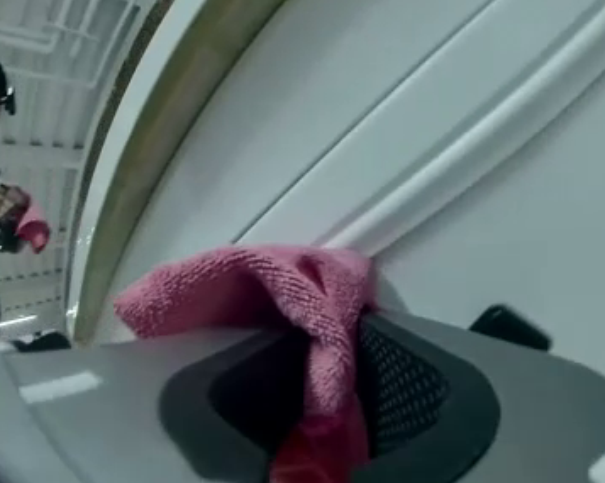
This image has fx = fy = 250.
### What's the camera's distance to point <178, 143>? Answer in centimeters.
About 17.8 centimeters.

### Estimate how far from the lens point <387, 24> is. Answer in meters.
I'd say 0.082 meters.

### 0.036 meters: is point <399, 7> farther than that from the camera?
Yep

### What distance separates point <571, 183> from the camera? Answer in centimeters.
Roughly 6.1 centimeters from the viewpoint.

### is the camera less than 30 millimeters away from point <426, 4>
Nope

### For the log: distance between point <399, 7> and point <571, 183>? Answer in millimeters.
Approximately 103 millimeters.

